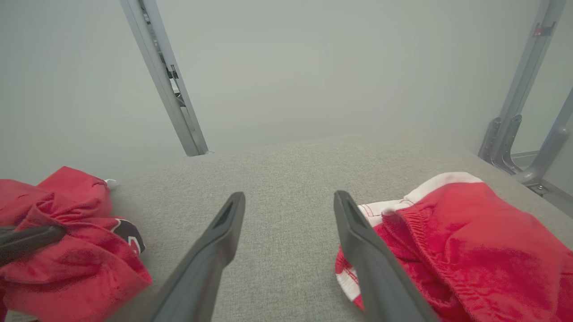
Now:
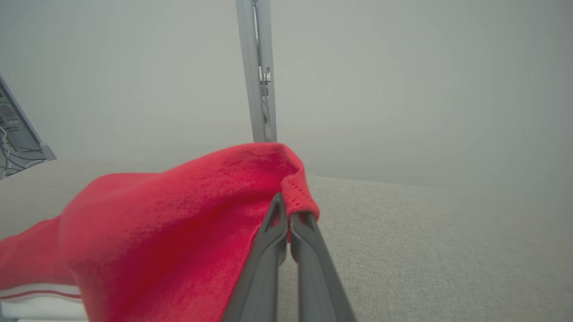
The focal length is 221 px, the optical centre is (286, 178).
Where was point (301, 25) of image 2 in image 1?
[192, 20]
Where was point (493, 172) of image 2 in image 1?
[390, 119]
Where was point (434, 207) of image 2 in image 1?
[326, 145]
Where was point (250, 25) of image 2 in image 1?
[144, 28]
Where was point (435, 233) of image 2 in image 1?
[324, 160]
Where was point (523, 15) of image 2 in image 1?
out of view
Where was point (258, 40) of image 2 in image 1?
[155, 41]
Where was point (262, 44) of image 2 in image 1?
[160, 44]
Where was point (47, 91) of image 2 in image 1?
out of view
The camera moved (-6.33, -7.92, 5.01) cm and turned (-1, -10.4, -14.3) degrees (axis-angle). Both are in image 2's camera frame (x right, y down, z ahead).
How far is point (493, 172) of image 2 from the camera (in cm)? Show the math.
In image 1: (390, 119)
Lens distortion: too large to triangulate
Depth ≈ 56.2 cm
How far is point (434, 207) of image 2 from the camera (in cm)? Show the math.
In image 1: (326, 145)
Lens distortion: small
With the camera's turn undone = (326, 145) rotated by (1, 10.4, 14.3) degrees = (377, 156)
Disparity in x = 377 - 434 = -57 px
Pixels from centre = 377 - 286 = 91 px
Depth = (focal length * move right - pixels from centre * move ahead) / disparity = (221 * (-6.33) - 91 * 5.01) / (-57) = (-1398.93 - 455.91) / (-57) = -1854.84 / (-57) = 32.5 cm
